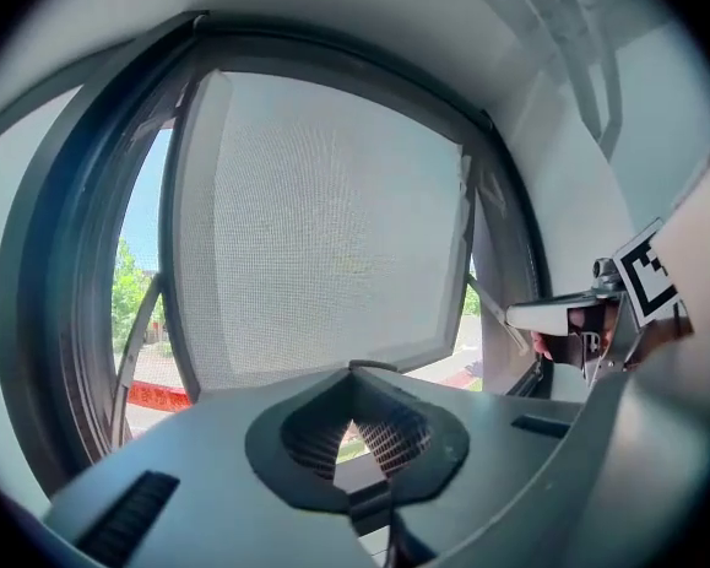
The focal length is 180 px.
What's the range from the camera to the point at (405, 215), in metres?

approximately 0.469 m

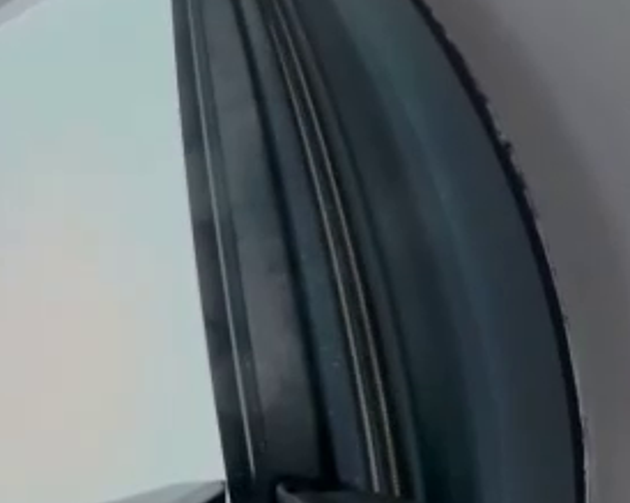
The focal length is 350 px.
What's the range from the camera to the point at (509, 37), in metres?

approximately 0.200 m

